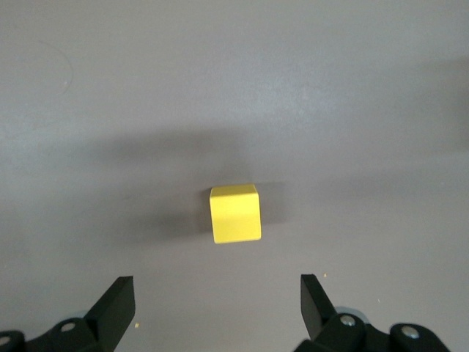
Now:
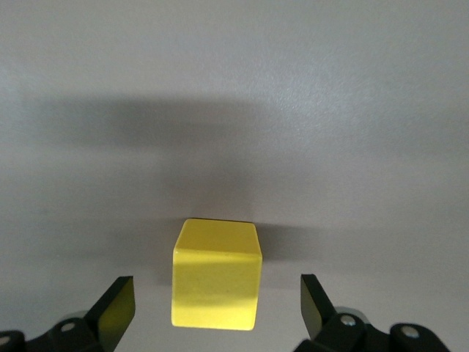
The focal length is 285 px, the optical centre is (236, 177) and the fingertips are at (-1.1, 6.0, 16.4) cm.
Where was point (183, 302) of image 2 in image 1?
[219, 226]
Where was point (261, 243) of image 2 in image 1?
[259, 192]
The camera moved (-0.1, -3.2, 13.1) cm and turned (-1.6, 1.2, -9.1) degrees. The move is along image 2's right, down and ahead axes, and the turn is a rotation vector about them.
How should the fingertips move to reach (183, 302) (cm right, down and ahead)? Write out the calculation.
Match in image 1: (219, 226)
Lens distortion: small
Corrected for the turn = (219, 226) rotated by (1.6, -1.2, 9.1) degrees = (206, 214)
Parallax in y = 214 − 302 = -88 px
Pixels from centre = 214 − 177 = 37 px
Depth = (focal length × move down − pixels from centre × move ahead) / parallax = (285 × (-3.2) − 37 × 13.1) / (-88) = (-912 − 484.7) / (-88) = -1396.7 / (-88) = 15.9 cm
Right of the camera = (x − centre x) × depth / focal length = (183 − 236) × 15.9 / 285 = -3.0 cm
Down from the camera = (y − centre y) × depth / focal length = (302 − 177) × 15.9 / 285 = 7.0 cm
From the fingertips = (right, down, depth) − fingertips = (-3.0, 7.0, 15.9) − (-1.1, 6.0, 16.4) = (-1.9, 1.0, -0.5) cm
Between the fingers? yes
